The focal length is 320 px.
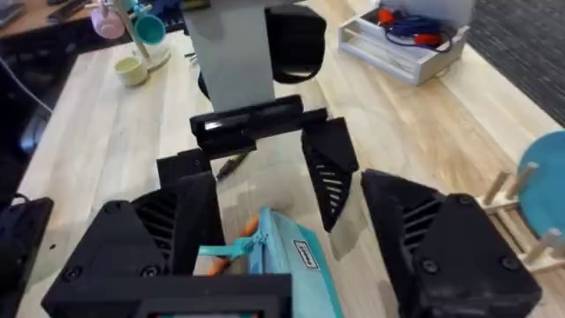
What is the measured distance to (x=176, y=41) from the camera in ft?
2.390

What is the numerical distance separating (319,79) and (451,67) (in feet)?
0.706

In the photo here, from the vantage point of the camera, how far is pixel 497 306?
0.098m

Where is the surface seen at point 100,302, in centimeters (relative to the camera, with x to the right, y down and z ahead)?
(-5.6, 4.5, 9.7)

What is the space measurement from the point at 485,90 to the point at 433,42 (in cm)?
10.7

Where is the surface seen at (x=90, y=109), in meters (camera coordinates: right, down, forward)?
(-0.367, -0.083, 0.604)

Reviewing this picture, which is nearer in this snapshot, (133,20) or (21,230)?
(21,230)

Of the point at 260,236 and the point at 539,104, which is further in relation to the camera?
the point at 539,104

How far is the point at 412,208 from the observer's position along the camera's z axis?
0.143m

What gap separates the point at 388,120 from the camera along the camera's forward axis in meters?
0.471

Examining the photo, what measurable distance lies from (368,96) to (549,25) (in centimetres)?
227.5

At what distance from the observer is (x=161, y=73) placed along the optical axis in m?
0.648

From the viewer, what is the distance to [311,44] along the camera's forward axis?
1.105 ft

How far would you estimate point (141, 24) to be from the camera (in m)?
0.641

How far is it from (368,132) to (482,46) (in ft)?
6.501

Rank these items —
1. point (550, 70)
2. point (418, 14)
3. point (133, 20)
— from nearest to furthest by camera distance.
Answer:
point (418, 14)
point (133, 20)
point (550, 70)

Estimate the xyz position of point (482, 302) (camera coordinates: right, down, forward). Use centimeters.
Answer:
(6.0, 4.5, 9.8)

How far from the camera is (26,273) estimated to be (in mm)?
390

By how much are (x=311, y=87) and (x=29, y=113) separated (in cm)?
112.1

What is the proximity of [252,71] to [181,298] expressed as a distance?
200 mm

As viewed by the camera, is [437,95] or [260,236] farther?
[437,95]

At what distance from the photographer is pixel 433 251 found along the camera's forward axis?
0.379 ft

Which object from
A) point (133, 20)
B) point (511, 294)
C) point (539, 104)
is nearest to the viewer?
point (511, 294)
